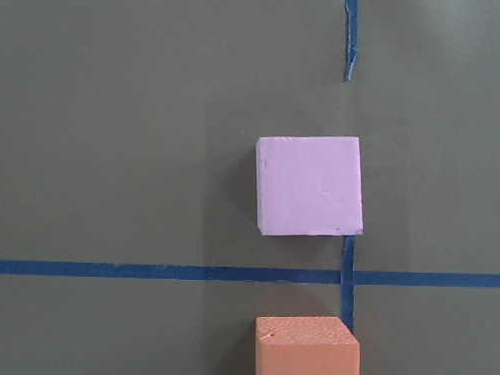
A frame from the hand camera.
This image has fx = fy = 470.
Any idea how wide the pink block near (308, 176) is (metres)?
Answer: about 0.063 metres
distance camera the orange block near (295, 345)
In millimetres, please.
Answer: about 270 millimetres
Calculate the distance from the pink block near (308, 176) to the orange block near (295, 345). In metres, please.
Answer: about 0.098 metres
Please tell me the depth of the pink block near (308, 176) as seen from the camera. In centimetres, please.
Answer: about 28.4 centimetres
